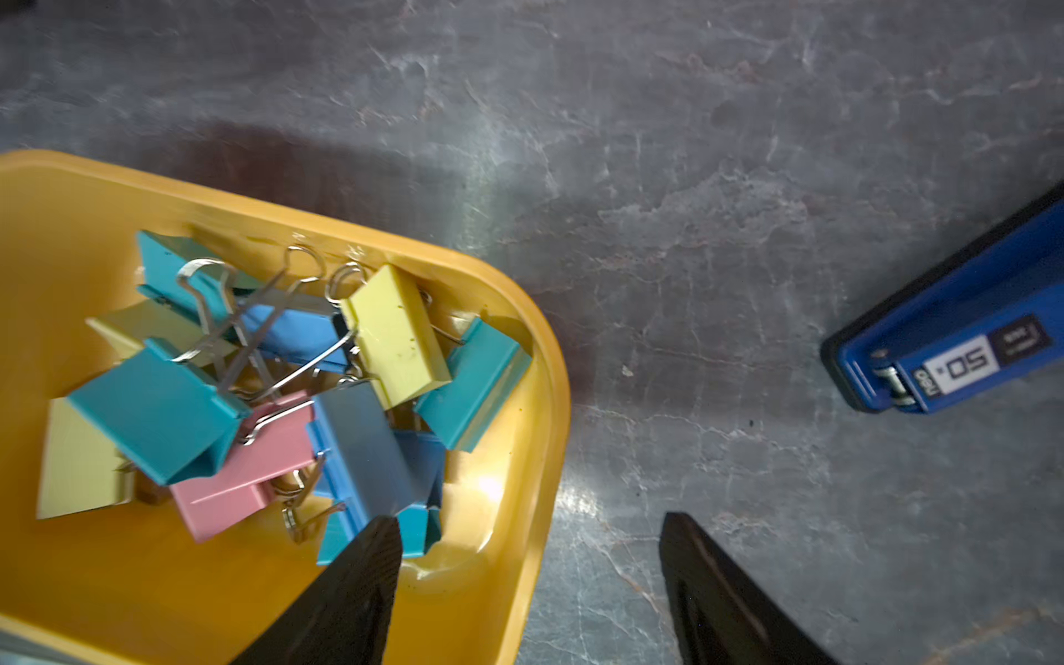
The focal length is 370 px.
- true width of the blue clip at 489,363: 26 millimeters
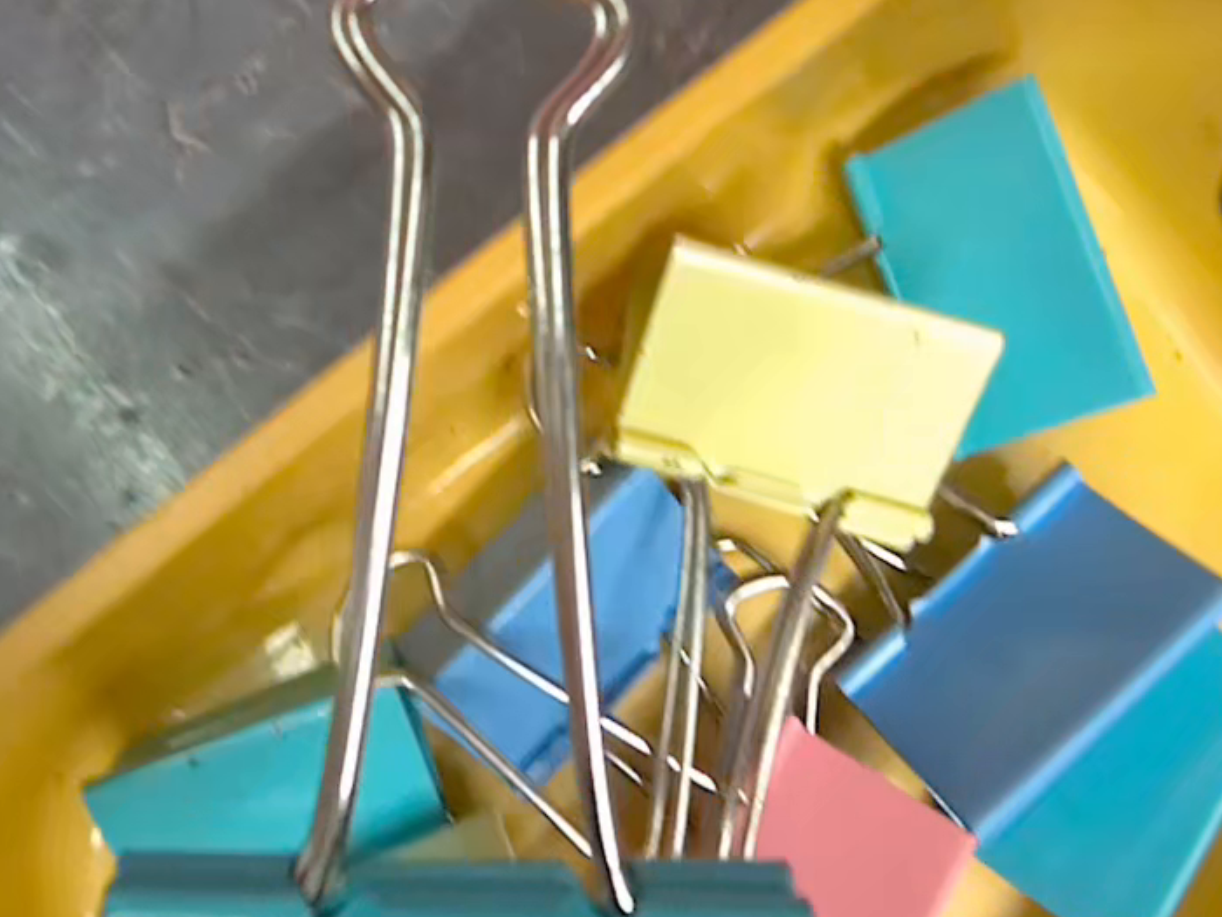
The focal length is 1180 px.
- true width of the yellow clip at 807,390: 33 millimeters
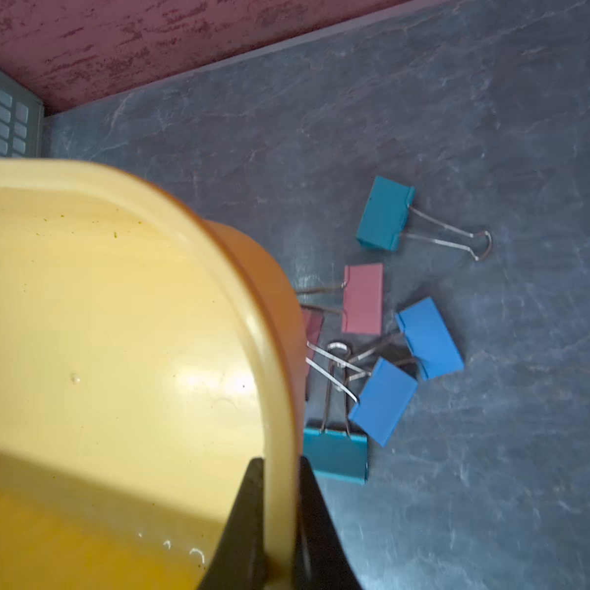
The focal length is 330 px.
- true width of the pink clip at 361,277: 32 millimeters
